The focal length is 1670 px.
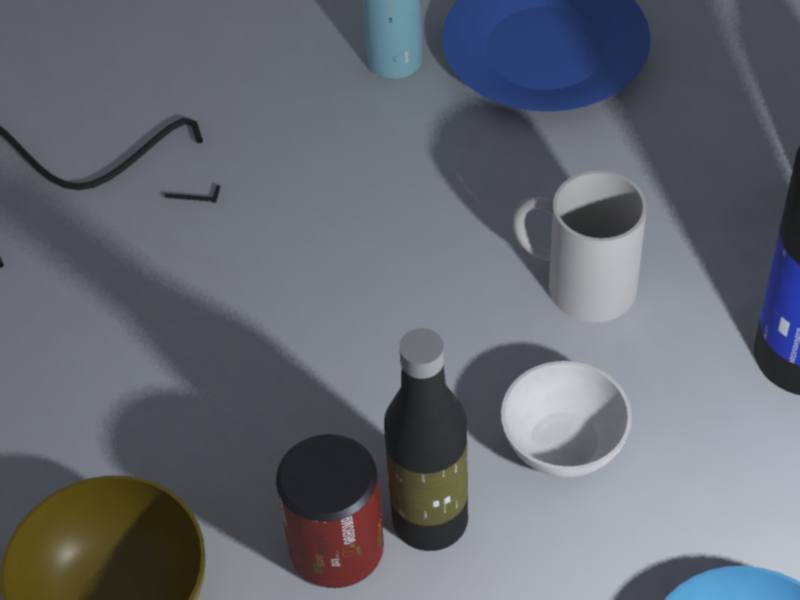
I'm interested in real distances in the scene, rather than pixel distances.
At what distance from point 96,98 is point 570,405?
570 millimetres

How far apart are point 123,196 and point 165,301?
132 mm

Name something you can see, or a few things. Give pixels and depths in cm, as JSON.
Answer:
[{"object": "bowl", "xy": [566, 418], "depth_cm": 135.7}, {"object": "can", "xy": [331, 510], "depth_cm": 119.2}]

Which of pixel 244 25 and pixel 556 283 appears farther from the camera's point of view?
pixel 244 25

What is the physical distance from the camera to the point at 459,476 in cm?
122.7

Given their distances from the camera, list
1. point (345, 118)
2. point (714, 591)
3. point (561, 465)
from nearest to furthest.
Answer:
point (714, 591)
point (561, 465)
point (345, 118)

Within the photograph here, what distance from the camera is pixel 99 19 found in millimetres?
1672

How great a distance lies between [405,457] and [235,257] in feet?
1.17

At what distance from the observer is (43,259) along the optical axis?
4.877 feet

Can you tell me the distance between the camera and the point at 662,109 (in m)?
1.57

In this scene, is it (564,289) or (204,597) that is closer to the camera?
(204,597)

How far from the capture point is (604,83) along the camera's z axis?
1573 mm

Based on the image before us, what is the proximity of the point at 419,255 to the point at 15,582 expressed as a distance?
1.492 ft

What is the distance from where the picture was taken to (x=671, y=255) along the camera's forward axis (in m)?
1.46

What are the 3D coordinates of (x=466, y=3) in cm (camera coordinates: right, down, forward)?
(6.5, -29.2, 164.0)

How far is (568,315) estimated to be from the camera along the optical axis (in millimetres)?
1425

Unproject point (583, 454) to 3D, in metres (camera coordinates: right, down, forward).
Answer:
(0.147, 0.124, 1.336)

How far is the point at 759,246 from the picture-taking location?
4.799 feet
